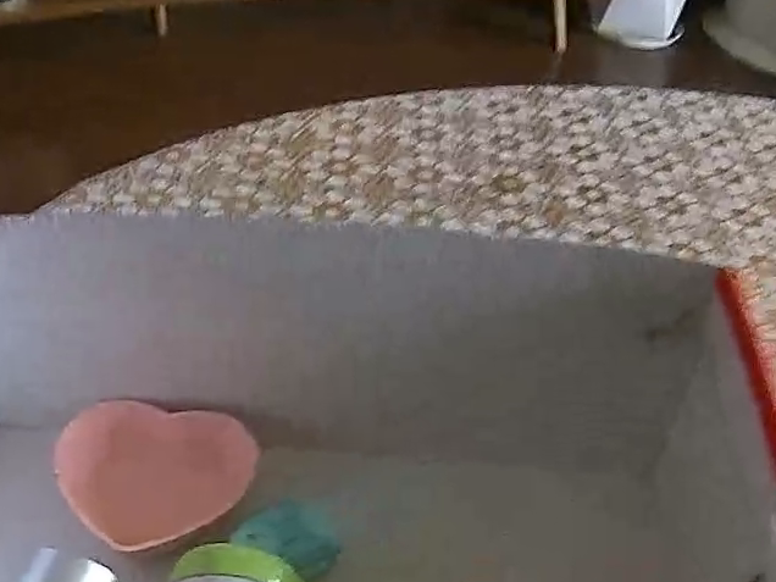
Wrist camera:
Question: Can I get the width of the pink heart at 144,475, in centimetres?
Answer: Around 7.4cm.

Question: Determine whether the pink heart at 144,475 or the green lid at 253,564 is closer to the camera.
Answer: The green lid.

